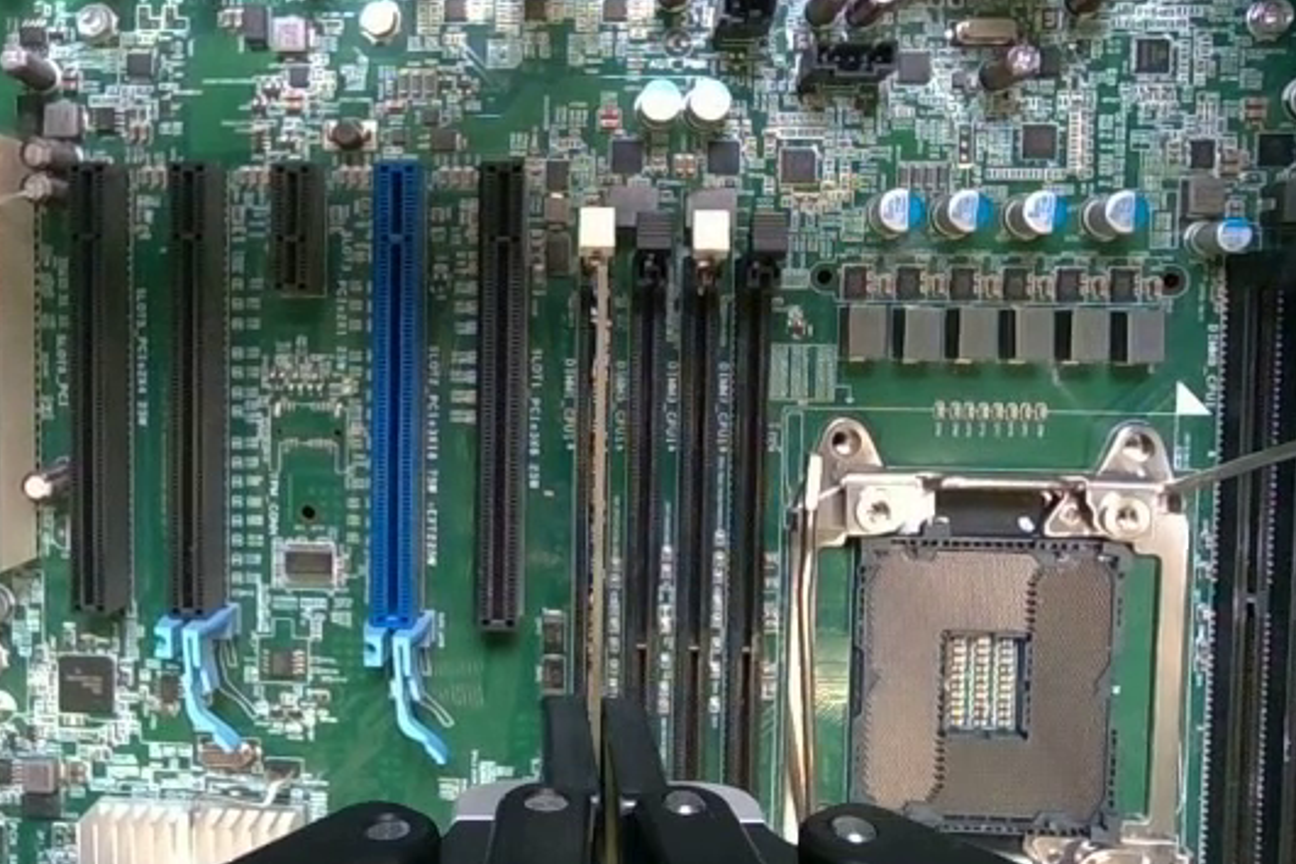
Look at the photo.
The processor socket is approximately 49 mm in width.
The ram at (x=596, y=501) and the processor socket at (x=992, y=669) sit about 86 mm from each other.
